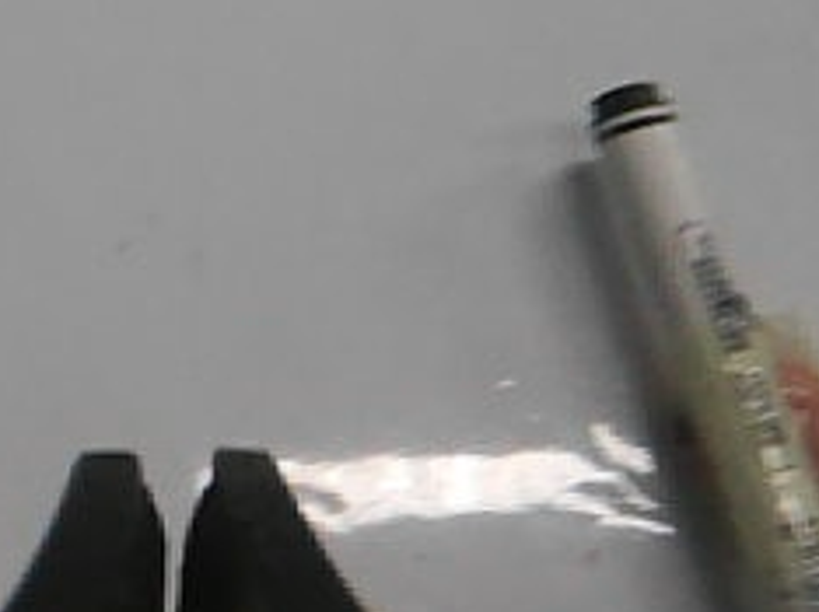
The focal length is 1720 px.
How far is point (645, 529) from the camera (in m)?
0.317
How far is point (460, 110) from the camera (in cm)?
33.7
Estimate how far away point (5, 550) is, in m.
0.314
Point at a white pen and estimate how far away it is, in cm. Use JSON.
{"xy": [715, 351], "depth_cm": 30.7}
